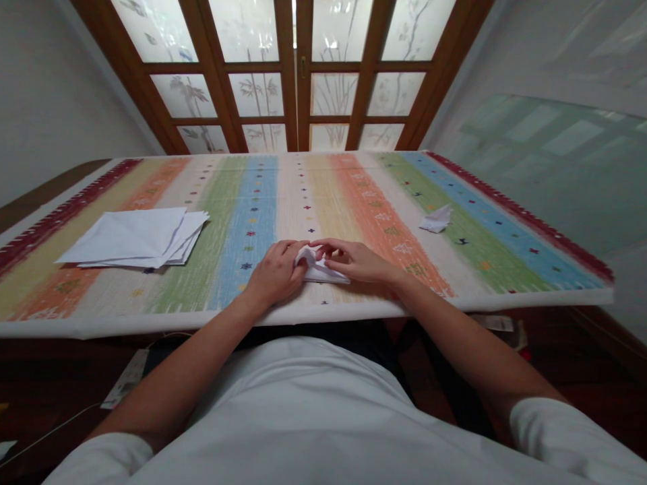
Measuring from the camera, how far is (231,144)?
201.7 centimetres

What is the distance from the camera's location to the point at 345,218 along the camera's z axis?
56.2 cm

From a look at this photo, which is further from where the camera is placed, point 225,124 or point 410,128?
point 410,128

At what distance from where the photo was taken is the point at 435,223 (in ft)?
1.741

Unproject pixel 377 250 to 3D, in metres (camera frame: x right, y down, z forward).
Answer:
(0.118, 0.025, 0.478)

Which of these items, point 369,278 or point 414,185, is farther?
point 414,185

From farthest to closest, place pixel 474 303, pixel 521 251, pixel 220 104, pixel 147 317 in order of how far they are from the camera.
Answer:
pixel 220 104 > pixel 521 251 > pixel 474 303 > pixel 147 317

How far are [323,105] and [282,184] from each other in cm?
179.3

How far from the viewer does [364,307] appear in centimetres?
37.1

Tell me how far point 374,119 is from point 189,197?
6.922 ft

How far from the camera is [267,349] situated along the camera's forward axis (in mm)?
376

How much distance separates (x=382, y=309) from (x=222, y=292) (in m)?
0.291

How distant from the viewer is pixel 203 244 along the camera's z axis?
455 mm

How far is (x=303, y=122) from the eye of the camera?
195.9 centimetres

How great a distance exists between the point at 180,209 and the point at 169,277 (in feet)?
0.857

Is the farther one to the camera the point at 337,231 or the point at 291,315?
the point at 337,231

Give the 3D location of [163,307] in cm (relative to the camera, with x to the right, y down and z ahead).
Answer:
(-28.4, 15.2, 34.1)

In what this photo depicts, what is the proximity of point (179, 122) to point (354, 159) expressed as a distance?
1.970 meters

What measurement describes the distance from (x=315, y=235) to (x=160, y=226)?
0.375 m

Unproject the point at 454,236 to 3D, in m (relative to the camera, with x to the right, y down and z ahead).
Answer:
(0.310, -0.018, 0.536)

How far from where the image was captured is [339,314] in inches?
14.22

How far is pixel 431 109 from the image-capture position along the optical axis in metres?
1.934

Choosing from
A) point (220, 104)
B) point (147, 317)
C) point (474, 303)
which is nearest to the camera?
point (147, 317)
